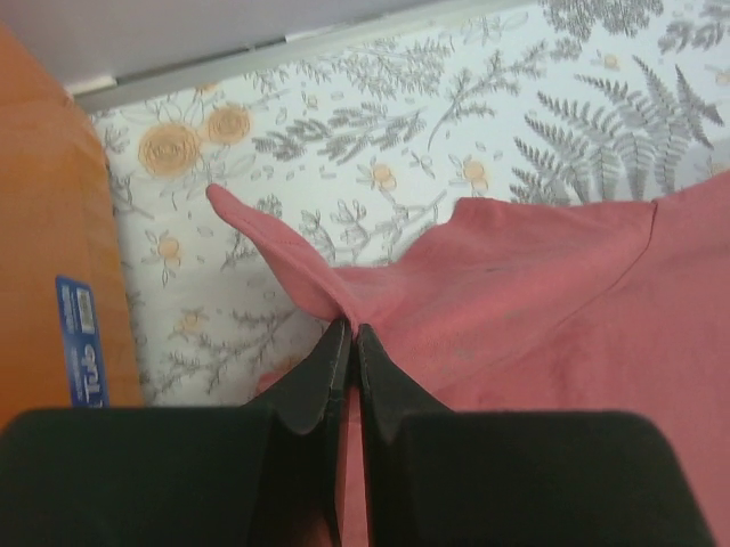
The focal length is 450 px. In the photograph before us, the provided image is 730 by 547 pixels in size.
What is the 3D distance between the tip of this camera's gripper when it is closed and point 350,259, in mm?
122

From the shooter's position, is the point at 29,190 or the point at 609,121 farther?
the point at 609,121

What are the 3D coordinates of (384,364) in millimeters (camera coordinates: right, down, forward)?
(7, 20, 105)

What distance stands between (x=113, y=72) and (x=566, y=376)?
34.2 cm

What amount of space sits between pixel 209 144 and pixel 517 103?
0.658ft

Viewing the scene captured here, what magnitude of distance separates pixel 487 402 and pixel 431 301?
0.06 m

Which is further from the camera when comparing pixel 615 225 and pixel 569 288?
pixel 615 225

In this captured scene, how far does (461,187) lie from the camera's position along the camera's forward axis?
277mm

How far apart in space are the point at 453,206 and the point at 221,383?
0.17 meters

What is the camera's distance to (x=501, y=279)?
0.22m

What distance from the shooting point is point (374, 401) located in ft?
0.27

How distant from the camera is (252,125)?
0.29 m

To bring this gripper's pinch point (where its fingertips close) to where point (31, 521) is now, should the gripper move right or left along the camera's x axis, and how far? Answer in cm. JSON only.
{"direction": "left", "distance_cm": 2.0}

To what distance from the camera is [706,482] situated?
0.691 feet

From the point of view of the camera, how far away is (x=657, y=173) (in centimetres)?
27.8

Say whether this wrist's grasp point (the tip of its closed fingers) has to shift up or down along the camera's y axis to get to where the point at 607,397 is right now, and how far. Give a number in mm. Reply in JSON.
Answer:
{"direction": "down", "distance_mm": 41}

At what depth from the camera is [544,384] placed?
220 millimetres

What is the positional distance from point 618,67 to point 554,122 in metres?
0.06

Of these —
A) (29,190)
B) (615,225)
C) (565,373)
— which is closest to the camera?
(29,190)

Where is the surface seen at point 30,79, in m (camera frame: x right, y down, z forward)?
(-0.150, -0.091, 0.203)

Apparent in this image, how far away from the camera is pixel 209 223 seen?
27.4 cm

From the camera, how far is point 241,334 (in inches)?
10.22

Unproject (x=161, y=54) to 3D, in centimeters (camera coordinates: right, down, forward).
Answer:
(-13.2, -15.2, 30.1)

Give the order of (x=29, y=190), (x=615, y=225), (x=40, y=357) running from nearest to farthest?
1. (x=40, y=357)
2. (x=29, y=190)
3. (x=615, y=225)

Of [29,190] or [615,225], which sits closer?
[29,190]

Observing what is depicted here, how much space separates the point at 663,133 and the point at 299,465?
331mm

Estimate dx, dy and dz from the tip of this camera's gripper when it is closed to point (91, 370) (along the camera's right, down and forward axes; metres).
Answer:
(-0.109, 0.021, 0.035)
